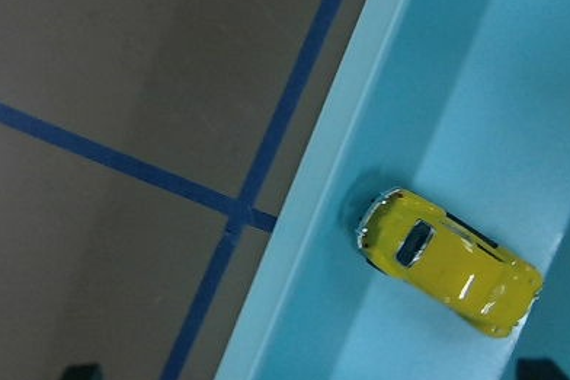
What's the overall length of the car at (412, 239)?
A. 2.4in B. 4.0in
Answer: B
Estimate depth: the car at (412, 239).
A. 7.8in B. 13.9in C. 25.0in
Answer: B
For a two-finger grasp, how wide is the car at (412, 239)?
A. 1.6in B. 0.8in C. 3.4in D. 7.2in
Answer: A
